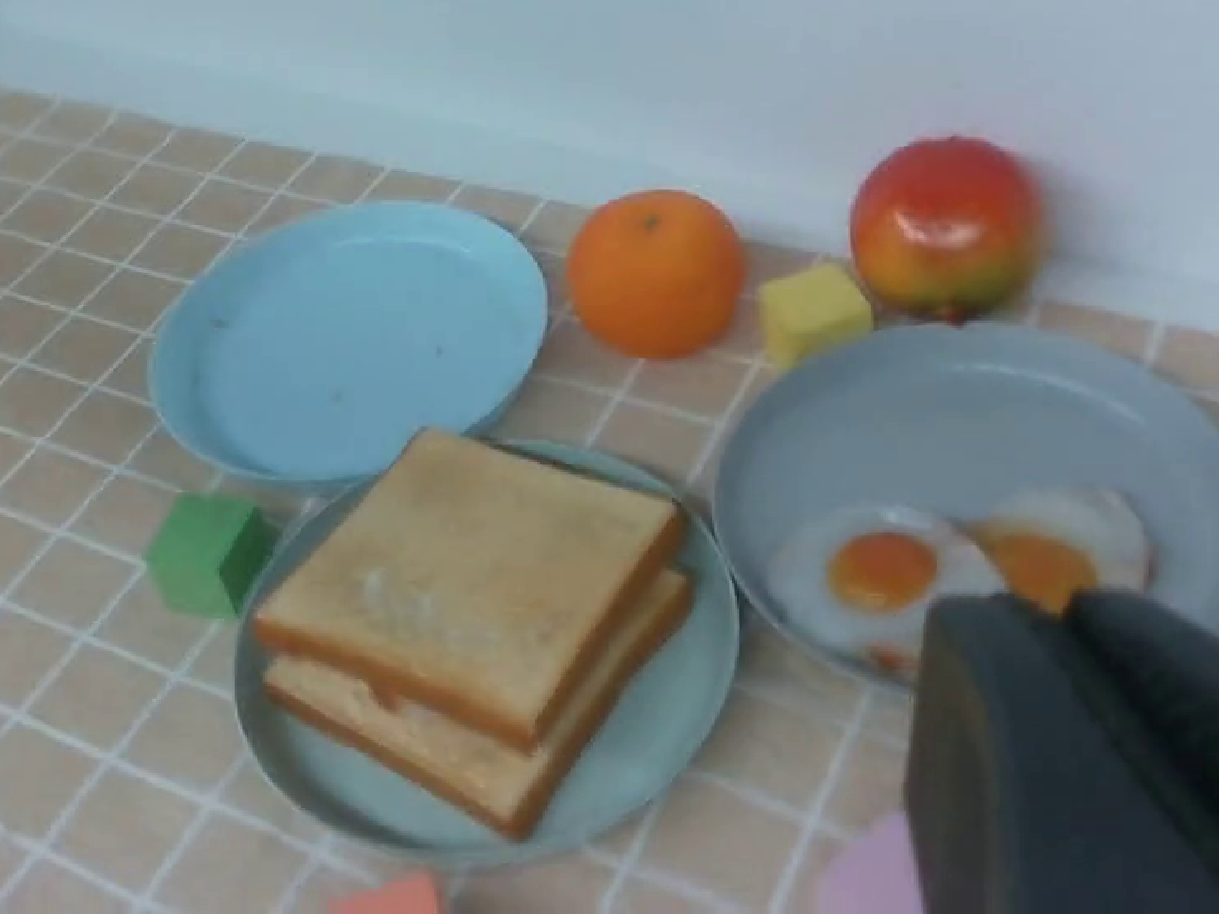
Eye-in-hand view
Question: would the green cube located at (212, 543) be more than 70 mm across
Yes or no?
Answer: no

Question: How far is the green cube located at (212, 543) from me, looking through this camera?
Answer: approx. 587 mm

